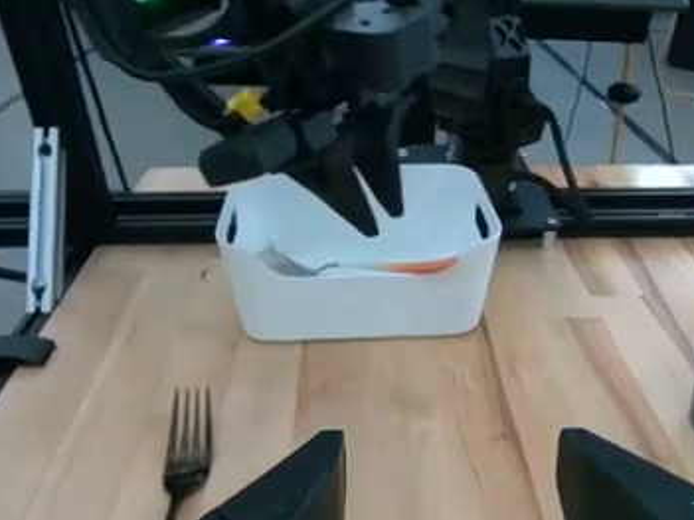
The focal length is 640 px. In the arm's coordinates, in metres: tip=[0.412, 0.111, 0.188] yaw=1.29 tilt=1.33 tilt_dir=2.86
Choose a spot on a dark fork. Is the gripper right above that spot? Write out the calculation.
Dark fork: pixel (188, 459)
Where the gripper would land: below the image
Offset right in the image: about -0.131 m
Offset up in the image: about 0.186 m
Image right, in the arm's axes = (cos(yaw), sin(yaw)) = (cos(1.29), sin(1.29)) = (0.277, 0.961)
Image up, in the arm's axes = (-sin(yaw), cos(yaw)) = (-0.961, 0.277)
Move = offset right * image right + offset up * image up = -0.131 * (0.277, 0.961) + 0.186 * (-0.961, 0.277) = (-0.215, -0.074) m
Target = tip + move = (0.412, 0.111) + (-0.215, -0.074) = (0.197, 0.037) m
Length of the move = sqrt((-0.215)^2 + (-0.074)^2) = 0.227 m
Lined up (within 0.02 m)? 0.227 >= 0.02, so no
